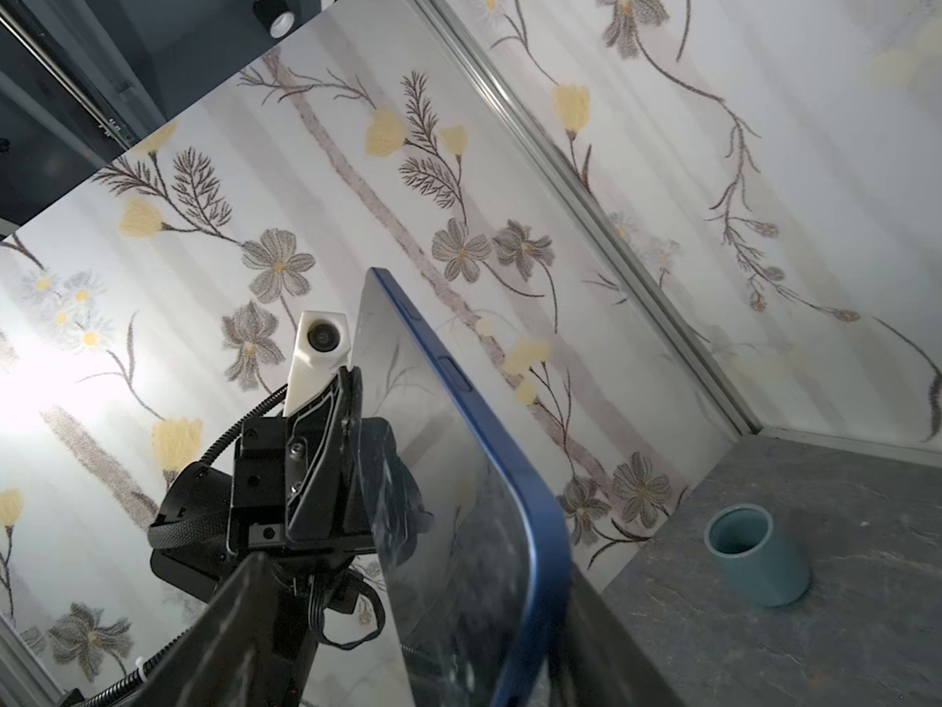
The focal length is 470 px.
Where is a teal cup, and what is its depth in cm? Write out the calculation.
Pixel: (756, 554)
Endpoints: (730, 579), (785, 533)
Size in pixels = √((785 - 730)² + (579 - 533)²) = 72 px
Actual size ≈ 7.6 cm
Distance from the camera = focal length × actual size / size in pixels = 470 × 7.6 / 72 = 49.6 cm
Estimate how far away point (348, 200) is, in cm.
75.4
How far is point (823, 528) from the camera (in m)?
0.557
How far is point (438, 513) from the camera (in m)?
0.109
